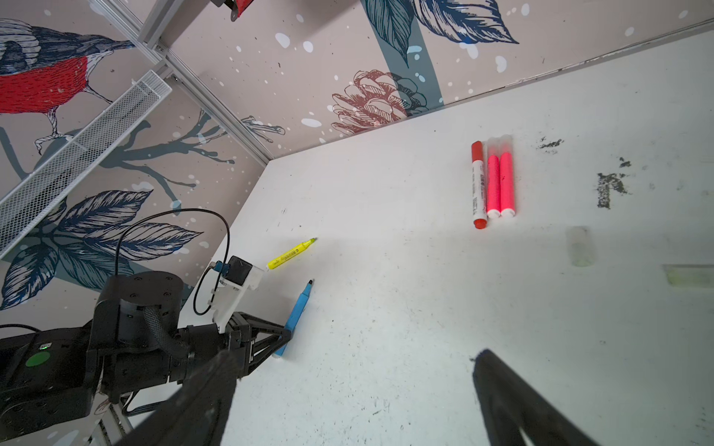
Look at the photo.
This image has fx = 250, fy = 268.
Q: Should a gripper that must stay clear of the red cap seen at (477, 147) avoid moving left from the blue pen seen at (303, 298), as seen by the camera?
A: No.
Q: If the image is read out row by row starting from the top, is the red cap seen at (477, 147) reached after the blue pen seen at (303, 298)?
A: No.
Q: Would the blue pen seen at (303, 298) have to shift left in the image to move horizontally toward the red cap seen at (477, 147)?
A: No.
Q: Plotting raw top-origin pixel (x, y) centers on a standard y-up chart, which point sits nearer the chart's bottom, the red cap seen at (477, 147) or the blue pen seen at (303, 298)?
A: The red cap.
